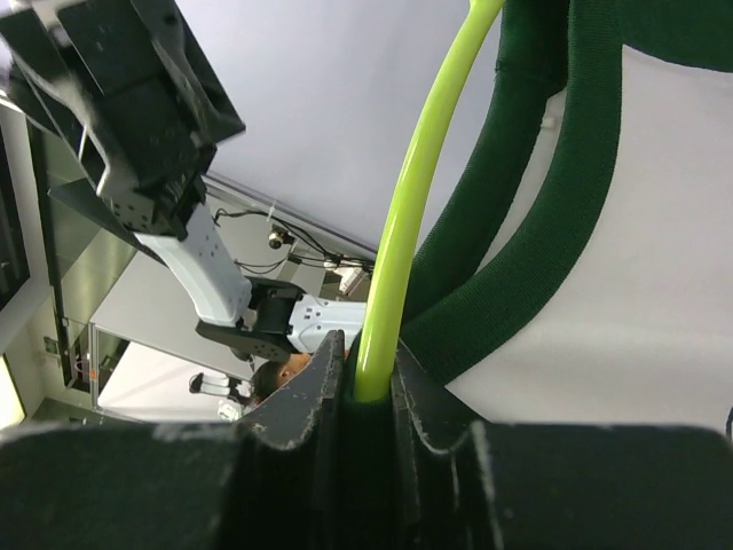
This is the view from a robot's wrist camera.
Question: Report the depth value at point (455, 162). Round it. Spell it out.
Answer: twenty-eight inches

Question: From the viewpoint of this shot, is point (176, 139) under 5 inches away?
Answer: no

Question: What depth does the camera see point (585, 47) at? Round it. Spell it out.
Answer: seven inches

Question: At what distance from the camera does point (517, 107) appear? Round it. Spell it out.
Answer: seven inches

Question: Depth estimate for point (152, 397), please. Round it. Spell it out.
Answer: ninety-six inches

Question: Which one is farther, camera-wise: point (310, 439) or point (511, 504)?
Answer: point (310, 439)

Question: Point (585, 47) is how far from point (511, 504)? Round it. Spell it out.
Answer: eight inches

